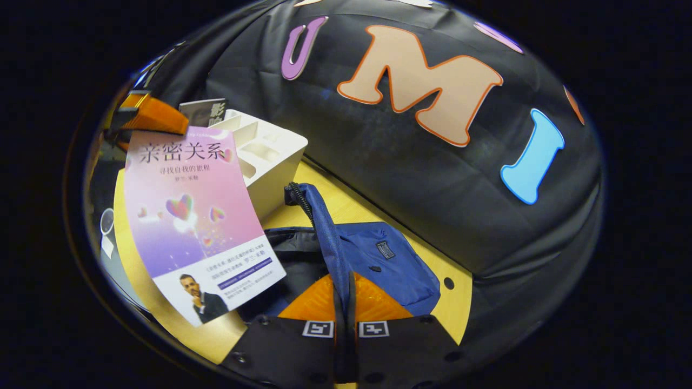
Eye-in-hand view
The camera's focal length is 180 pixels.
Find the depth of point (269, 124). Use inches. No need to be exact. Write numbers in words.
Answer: Fifteen inches
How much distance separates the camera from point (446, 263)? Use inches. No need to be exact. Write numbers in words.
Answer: Twenty inches
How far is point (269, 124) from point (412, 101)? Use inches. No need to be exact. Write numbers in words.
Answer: Fifteen inches
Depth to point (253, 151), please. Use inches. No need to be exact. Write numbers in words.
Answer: Thirteen inches
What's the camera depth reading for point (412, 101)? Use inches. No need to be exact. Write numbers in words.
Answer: Thirteen inches
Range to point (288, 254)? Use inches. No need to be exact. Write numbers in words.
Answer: Ten inches
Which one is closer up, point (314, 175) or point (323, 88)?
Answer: Point (323, 88)
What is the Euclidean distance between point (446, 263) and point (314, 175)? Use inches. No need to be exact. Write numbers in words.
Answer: Twenty-four inches
